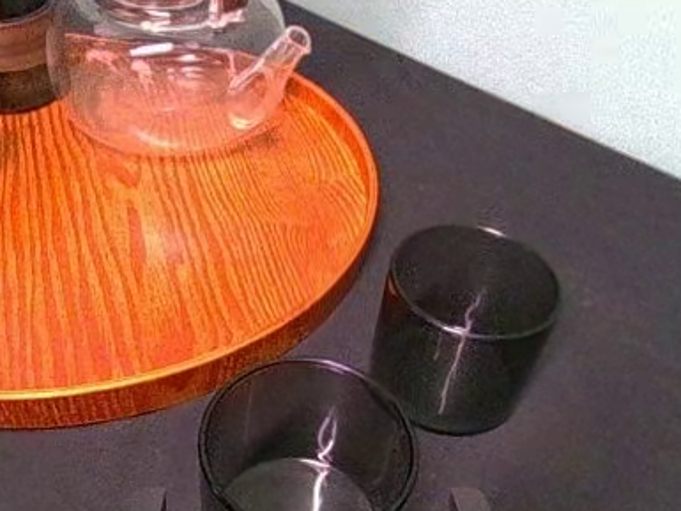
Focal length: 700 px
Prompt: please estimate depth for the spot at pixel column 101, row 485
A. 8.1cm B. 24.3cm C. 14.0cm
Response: B

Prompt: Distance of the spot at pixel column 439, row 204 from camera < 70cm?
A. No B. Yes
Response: B

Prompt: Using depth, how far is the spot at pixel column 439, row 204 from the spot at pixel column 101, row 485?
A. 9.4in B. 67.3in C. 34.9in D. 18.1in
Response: A

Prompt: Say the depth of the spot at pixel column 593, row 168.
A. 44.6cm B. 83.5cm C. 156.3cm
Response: A

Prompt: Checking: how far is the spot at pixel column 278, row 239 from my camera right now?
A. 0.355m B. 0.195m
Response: A

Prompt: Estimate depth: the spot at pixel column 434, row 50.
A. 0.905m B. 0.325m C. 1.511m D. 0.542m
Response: D

